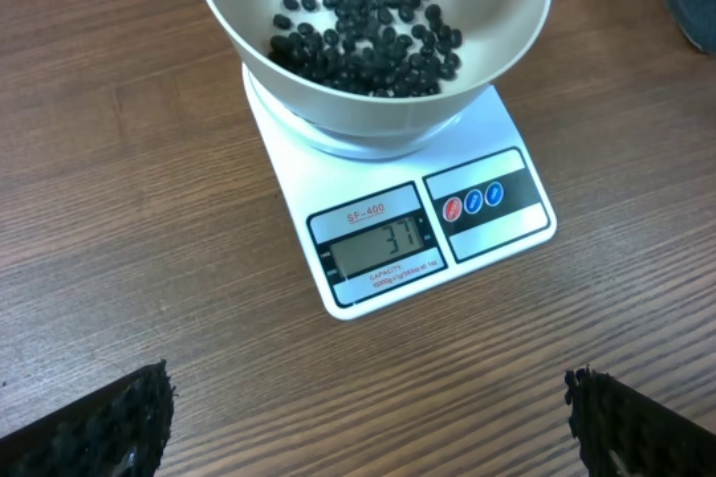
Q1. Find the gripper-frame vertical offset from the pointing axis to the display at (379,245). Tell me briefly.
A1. Move the gripper 3.9 cm down.

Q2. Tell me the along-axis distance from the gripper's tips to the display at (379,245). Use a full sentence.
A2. Measured along the approach axis, the fingertips are short of the display at (379,245) by 14.9 cm.

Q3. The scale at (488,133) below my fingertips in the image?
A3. No.

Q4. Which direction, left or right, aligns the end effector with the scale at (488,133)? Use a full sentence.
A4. From the hand's current position, the scale at (488,133) is to the right.

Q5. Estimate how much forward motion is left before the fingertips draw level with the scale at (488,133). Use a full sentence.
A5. Looking down the gripper's axis, the fingertips are behind the scale at (488,133) by 20.2 cm.

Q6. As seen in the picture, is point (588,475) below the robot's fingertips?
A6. Yes.

